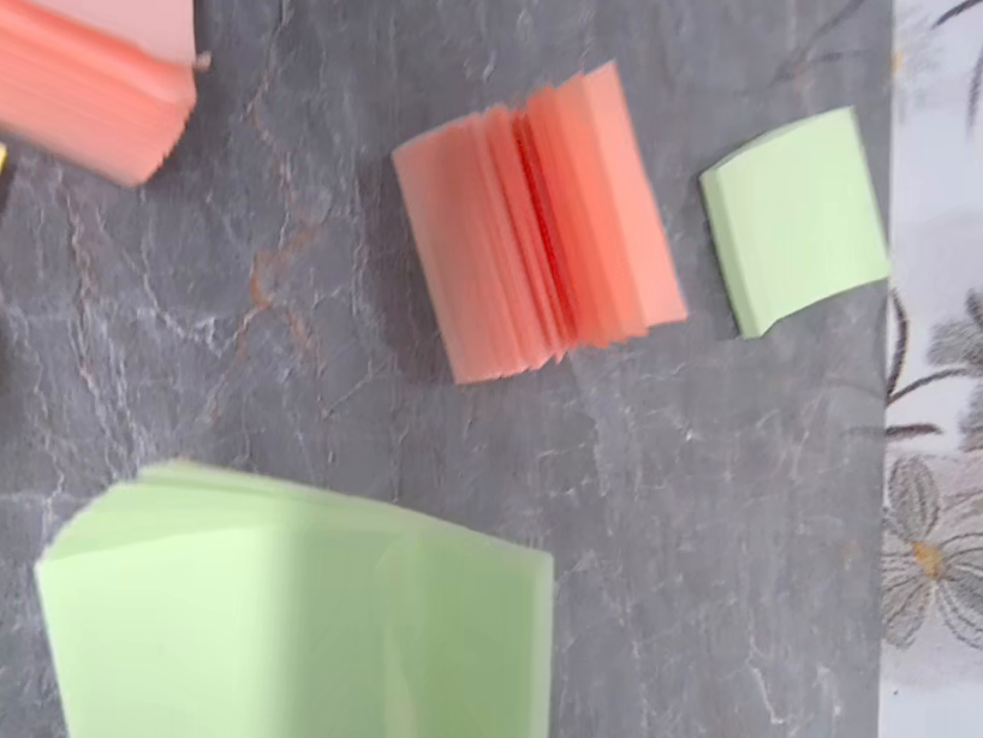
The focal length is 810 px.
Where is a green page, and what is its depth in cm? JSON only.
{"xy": [791, 195], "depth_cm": 38.2}
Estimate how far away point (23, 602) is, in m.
0.201
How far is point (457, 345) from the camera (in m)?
0.278
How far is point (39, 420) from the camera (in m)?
0.205
